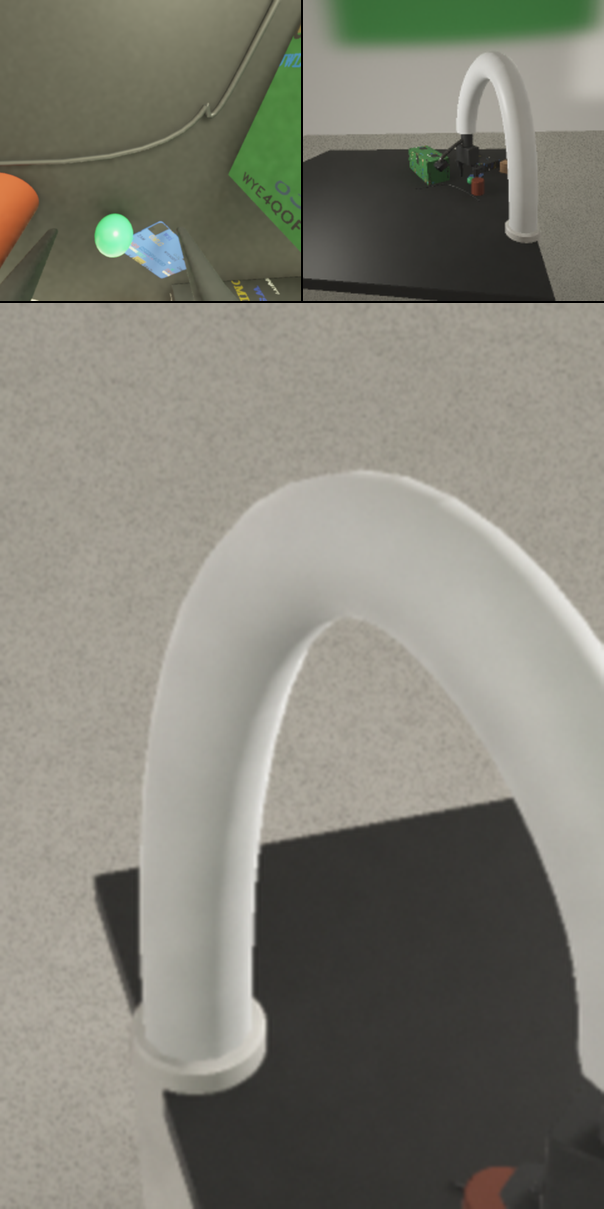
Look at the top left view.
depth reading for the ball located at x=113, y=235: 106 mm
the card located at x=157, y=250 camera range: 160 mm
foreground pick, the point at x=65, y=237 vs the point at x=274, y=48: the point at x=274, y=48
